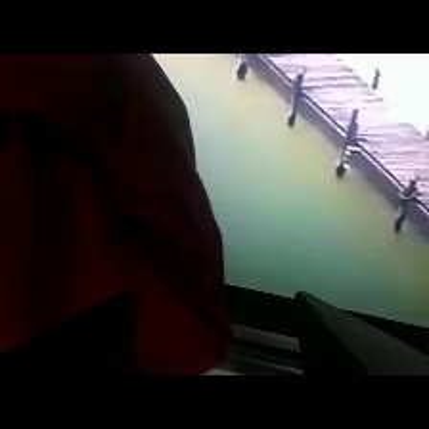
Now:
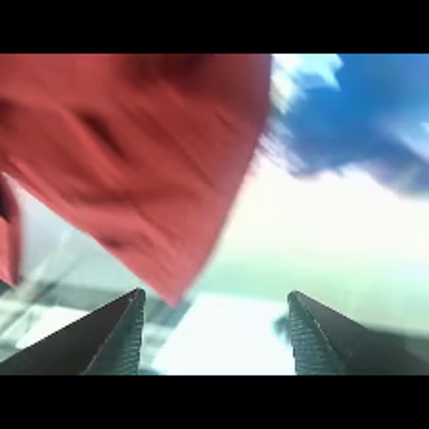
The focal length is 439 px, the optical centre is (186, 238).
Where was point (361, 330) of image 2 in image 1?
on the gripper
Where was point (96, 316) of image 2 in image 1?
on the gripper
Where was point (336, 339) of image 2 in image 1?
on the gripper
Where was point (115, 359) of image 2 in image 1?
on the gripper
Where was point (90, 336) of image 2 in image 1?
on the gripper
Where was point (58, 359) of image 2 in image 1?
on the gripper
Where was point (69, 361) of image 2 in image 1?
on the gripper
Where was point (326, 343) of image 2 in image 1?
on the gripper
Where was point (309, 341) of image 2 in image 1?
on the gripper
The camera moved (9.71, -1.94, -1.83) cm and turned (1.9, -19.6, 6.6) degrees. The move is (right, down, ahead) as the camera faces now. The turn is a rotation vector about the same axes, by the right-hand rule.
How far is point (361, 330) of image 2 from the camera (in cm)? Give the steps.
In image 1: it moves with the camera, so can't triangulate
Depth ≈ 12.8 cm
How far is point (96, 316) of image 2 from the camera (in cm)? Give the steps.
In image 1: it moves with the camera, so can't triangulate
Depth ≈ 13.8 cm
